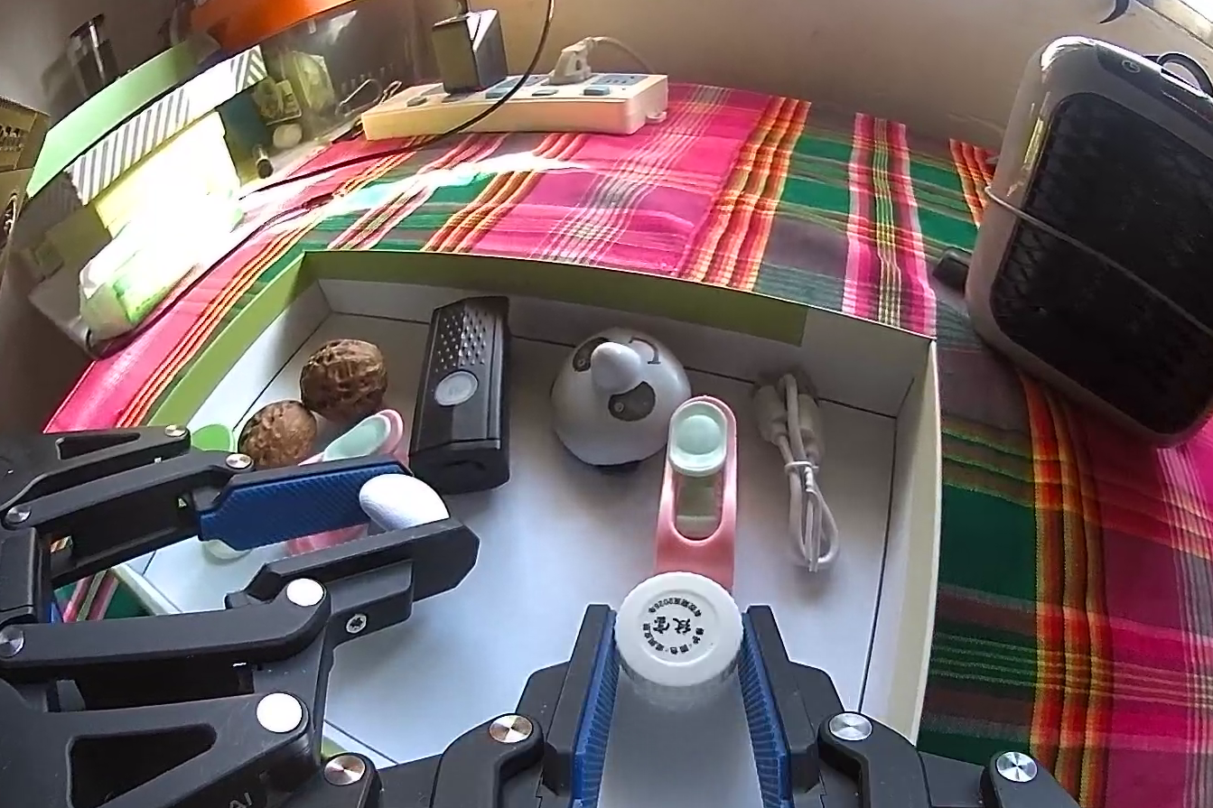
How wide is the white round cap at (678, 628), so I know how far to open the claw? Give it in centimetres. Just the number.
2.6
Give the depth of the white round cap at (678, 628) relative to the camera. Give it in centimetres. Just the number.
11.2
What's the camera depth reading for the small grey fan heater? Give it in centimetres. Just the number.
13.6
